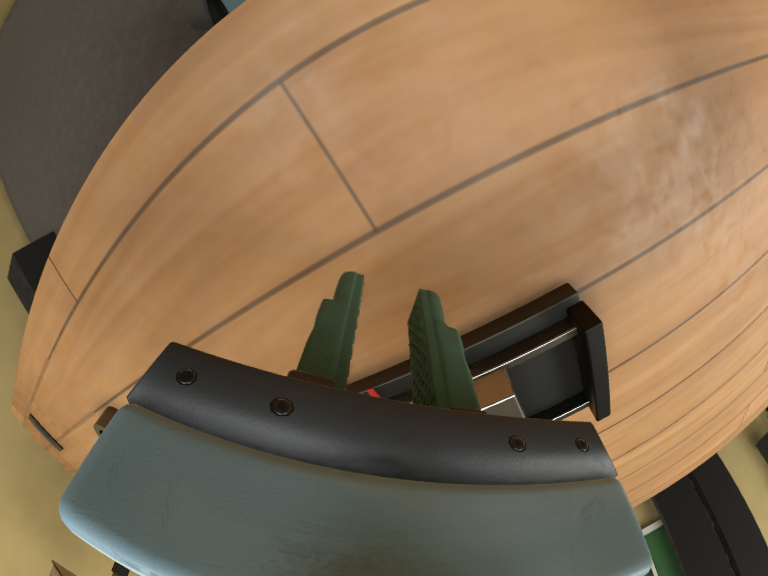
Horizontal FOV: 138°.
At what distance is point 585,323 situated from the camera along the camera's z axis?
0.623 feet

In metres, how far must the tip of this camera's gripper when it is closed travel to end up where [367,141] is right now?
0.10

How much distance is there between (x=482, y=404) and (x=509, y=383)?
2.4 cm

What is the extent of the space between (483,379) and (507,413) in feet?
0.10

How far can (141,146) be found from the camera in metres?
0.18

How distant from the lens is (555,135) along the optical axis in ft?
0.57

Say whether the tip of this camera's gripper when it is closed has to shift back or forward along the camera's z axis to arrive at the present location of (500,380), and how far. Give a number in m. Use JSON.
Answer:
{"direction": "forward", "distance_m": 0.057}

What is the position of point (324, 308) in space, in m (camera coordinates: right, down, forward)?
(-0.021, 0.007, 0.112)

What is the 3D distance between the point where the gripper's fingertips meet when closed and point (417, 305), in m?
0.02

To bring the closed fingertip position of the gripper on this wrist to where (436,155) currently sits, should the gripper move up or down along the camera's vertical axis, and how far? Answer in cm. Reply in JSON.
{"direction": "up", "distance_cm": 8.8}

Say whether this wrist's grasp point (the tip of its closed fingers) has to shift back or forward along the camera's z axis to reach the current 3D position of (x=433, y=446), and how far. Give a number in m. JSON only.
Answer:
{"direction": "back", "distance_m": 0.096}

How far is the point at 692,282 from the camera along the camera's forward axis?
21.8 cm

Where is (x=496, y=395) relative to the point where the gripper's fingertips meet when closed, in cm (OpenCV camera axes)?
(7.5, 6.8, 4.8)

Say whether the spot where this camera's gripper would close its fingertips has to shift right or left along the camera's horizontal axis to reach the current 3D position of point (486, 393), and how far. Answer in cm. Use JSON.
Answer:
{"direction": "right", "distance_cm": 7.0}

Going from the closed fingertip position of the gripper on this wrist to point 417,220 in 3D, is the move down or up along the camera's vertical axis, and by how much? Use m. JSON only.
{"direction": "up", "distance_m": 0.050}

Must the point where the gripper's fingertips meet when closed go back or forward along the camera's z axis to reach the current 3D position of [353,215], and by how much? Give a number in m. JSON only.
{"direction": "forward", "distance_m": 0.053}

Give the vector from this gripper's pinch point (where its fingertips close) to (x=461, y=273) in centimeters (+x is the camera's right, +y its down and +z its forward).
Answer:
(5.4, -1.6, 7.0)

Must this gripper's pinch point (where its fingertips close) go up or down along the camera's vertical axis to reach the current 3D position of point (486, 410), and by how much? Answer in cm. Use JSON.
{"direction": "down", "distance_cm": 7.8}

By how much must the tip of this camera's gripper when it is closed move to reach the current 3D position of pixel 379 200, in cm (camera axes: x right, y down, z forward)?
(-0.4, -6.2, 4.8)
